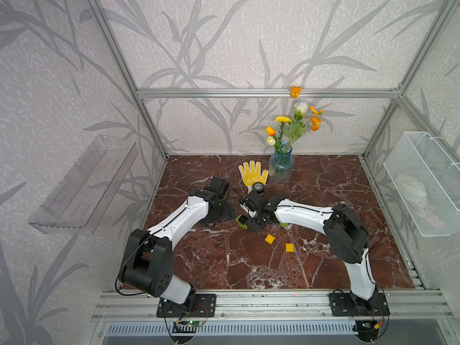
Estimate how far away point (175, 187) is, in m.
1.091
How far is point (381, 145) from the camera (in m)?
1.143
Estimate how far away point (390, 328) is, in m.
0.706
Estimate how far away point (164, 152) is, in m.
1.229
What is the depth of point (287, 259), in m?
0.858
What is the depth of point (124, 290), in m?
0.799
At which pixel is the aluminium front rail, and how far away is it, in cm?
(232, 306), 76.5 cm
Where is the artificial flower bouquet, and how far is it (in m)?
(290, 131), 0.968 m
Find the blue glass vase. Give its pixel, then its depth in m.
(281, 164), 1.040 m
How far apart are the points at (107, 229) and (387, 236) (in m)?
1.156
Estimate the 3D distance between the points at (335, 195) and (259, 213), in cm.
48.2
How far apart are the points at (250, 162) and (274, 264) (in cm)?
56.1
